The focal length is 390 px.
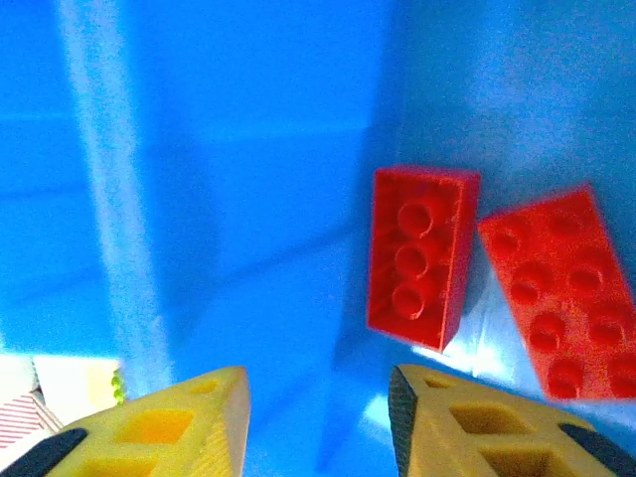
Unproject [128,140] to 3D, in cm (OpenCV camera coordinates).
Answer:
(-3.5, -1.9, 7.4)

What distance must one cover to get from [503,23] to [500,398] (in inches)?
4.47

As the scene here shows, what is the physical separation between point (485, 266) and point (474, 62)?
0.073 m

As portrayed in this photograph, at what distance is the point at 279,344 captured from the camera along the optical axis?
123mm

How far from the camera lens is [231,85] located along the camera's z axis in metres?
0.088

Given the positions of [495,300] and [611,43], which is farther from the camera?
[495,300]

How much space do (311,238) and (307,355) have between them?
0.043 m

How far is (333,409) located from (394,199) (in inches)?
3.52

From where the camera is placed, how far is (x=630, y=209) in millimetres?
117

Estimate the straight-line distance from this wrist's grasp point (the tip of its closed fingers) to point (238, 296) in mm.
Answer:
31

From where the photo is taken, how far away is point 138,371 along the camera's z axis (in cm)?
9.6

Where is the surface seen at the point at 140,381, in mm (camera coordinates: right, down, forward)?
(-43, 35, 97)

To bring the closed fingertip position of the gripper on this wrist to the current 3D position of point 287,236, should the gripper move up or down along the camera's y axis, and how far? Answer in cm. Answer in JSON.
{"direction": "up", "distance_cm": 3.6}

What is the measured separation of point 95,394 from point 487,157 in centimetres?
52.8

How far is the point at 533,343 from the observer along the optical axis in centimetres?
12.5

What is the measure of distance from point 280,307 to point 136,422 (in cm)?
5.6

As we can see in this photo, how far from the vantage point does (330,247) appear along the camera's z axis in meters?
0.132

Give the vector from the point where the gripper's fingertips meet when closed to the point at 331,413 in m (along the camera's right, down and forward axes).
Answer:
(0.006, 0.036, 0.067)

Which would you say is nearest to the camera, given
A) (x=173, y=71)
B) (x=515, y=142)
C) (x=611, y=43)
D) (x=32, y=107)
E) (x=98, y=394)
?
(x=173, y=71)

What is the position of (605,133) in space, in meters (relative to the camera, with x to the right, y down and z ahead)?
(0.088, -0.032, 0.116)

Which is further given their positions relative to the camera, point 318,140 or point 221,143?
point 318,140

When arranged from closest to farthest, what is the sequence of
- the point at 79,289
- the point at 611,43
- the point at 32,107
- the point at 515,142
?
the point at 611,43, the point at 515,142, the point at 32,107, the point at 79,289

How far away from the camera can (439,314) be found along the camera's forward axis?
148mm

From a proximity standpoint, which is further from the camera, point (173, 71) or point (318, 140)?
point (318, 140)

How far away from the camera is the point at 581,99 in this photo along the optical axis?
0.117m

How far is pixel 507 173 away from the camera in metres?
0.134

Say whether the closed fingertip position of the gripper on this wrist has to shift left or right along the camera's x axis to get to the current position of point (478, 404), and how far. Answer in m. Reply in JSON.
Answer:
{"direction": "right", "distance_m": 0.028}
